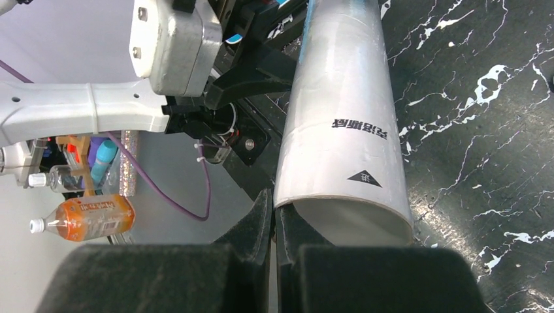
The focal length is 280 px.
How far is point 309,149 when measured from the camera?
0.399ft

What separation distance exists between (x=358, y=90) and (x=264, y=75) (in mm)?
108

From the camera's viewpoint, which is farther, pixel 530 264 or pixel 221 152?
pixel 221 152

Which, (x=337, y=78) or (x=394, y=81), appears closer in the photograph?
(x=337, y=78)

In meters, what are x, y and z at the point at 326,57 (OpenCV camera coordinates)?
(0.027, -0.056, 0.154)

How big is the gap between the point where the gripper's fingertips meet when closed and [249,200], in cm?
35.8

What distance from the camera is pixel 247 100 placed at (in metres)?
0.507

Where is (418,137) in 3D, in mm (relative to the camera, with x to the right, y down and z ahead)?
(171, -26, 341)

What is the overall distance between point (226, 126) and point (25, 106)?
27.0cm

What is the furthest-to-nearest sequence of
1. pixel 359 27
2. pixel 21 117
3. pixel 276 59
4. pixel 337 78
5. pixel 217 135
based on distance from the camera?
pixel 217 135 → pixel 21 117 → pixel 276 59 → pixel 359 27 → pixel 337 78

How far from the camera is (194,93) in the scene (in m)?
0.145

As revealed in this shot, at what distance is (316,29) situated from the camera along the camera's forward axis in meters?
0.175

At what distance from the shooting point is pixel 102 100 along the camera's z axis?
0.350 m

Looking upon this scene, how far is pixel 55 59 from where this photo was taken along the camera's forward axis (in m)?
0.555

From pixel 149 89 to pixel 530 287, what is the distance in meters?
0.500

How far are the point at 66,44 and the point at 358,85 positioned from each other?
0.643 meters

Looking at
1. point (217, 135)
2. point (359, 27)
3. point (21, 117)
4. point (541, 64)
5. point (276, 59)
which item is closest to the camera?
point (359, 27)

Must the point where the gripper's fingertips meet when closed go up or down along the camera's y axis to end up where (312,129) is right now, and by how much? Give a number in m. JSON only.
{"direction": "up", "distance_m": 0.033}

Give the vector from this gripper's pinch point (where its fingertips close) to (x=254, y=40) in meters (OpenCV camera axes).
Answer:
(-0.018, -0.120, 0.086)

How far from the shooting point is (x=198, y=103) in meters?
0.424

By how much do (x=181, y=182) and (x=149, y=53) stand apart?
1.715ft

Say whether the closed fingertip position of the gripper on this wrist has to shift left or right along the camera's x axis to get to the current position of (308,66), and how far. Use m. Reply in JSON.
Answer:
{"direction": "right", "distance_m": 0.019}

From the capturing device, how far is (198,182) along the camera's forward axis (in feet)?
1.901

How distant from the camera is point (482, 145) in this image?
30.4 centimetres

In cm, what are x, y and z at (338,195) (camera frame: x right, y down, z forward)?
(2.3, 1.4, 10.5)

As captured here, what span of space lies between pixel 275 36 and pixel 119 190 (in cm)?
54.9

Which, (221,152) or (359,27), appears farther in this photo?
(221,152)
